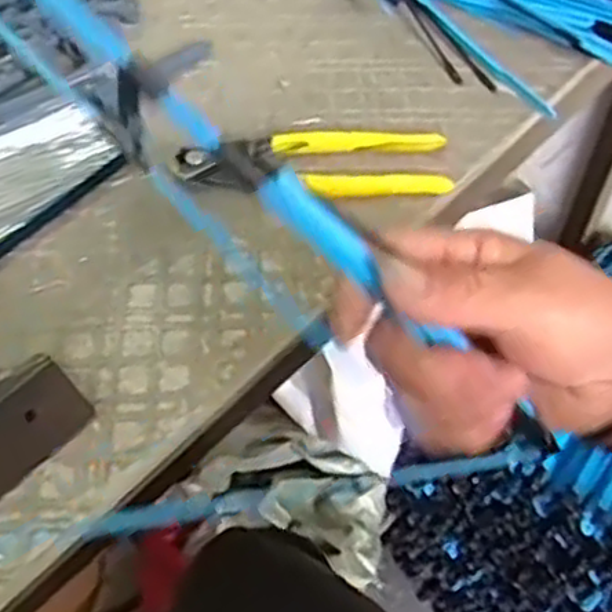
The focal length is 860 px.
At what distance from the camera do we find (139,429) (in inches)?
16.97

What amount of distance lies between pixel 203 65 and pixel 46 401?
0.262 meters

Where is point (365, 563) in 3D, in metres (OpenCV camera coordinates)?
(0.066, 0.270, 0.985)

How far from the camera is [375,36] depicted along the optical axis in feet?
1.944

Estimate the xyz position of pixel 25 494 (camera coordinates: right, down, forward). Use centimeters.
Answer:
(-12.8, 8.3, 41.5)

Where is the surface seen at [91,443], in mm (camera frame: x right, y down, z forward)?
(-101, 62, 426)

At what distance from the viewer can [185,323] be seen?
0.462 m

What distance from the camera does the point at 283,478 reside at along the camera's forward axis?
1.022 meters

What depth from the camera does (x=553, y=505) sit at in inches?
32.22

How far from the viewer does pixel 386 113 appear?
1.806ft

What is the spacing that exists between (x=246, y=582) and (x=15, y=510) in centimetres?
22.5

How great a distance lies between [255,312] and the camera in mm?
469

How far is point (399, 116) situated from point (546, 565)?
53.8 centimetres

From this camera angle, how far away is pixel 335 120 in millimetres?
551

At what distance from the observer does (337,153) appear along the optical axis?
1.695 feet
